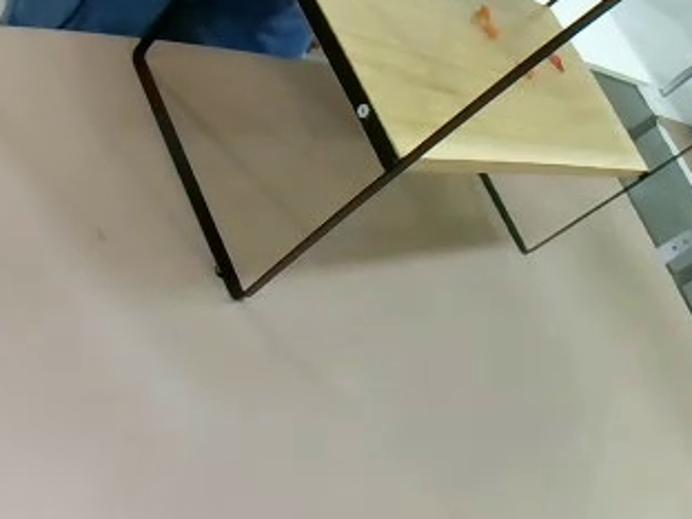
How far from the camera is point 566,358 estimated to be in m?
0.834

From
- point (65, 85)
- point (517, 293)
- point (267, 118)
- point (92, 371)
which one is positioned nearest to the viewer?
point (92, 371)

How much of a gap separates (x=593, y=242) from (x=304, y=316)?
0.590 metres

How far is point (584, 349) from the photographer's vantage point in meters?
0.877

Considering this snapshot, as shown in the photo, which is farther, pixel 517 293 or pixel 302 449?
pixel 517 293

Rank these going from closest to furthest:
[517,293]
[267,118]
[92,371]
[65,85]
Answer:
1. [92,371]
2. [65,85]
3. [267,118]
4. [517,293]

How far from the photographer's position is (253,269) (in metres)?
0.561

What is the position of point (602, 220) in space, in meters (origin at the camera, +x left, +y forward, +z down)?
(-0.355, 1.077, -0.059)

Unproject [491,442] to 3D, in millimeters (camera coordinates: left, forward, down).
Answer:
(-121, 650, 153)

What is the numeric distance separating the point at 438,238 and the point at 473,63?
0.246 m

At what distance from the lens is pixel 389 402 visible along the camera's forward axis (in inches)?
23.31

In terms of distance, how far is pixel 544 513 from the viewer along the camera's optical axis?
645mm

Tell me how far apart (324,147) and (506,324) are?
0.252m

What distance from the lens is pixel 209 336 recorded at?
1.678 feet

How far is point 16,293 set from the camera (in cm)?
43.1

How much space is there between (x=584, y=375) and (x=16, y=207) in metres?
0.620

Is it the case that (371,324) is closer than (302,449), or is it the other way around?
(302,449)

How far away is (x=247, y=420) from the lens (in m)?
0.494

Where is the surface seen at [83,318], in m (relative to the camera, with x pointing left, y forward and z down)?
(0.155, 0.453, 0.032)

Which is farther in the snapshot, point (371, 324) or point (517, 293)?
point (517, 293)

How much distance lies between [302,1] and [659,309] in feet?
2.797

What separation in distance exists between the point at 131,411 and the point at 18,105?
0.222m

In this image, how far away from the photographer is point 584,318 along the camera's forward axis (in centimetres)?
92.0
